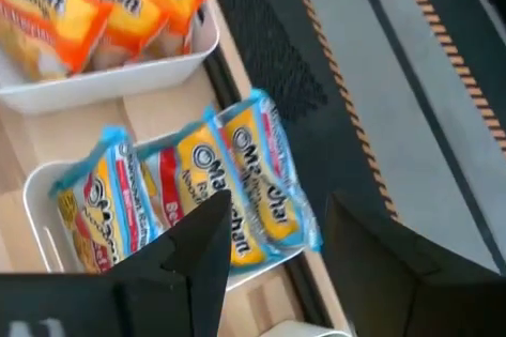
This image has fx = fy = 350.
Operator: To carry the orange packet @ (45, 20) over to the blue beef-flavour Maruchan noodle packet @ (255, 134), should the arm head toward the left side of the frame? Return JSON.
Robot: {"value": "no"}
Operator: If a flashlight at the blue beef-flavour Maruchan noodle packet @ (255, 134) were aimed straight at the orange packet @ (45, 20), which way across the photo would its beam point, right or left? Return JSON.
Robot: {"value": "left"}
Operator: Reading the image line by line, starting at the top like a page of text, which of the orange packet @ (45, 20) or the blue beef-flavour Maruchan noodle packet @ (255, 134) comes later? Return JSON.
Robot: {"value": "the blue beef-flavour Maruchan noodle packet"}
